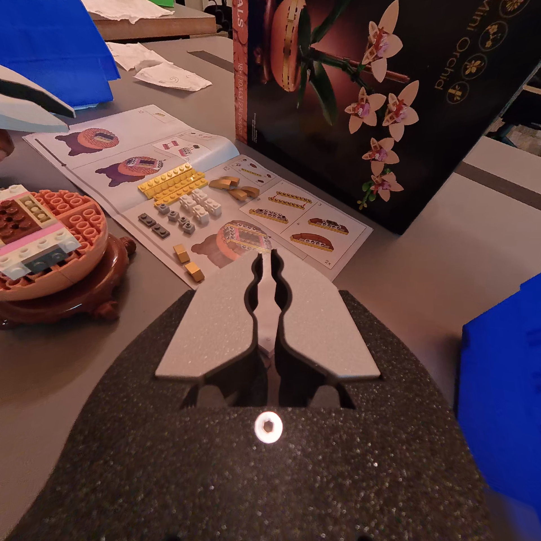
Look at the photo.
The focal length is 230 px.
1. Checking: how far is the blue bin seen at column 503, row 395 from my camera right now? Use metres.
0.114 metres.
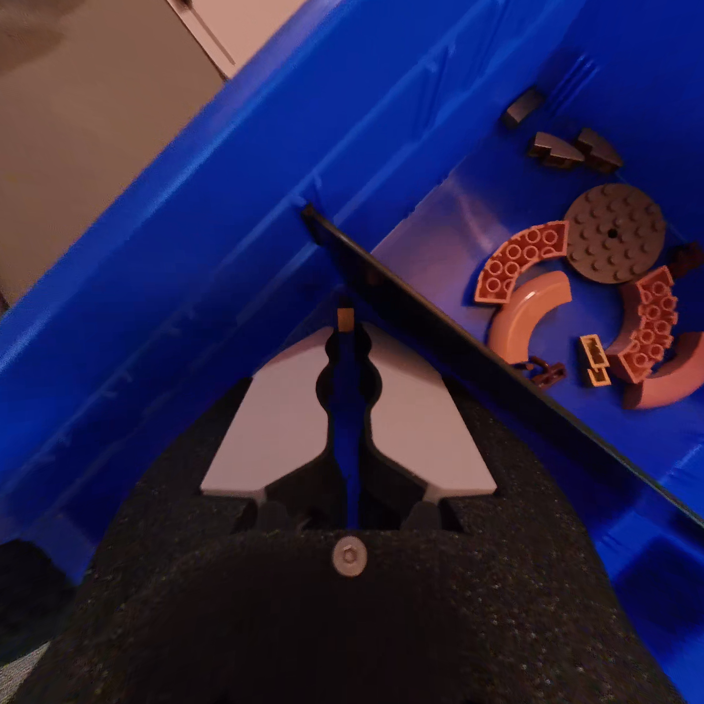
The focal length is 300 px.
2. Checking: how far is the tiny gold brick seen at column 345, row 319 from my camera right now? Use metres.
0.130 metres.
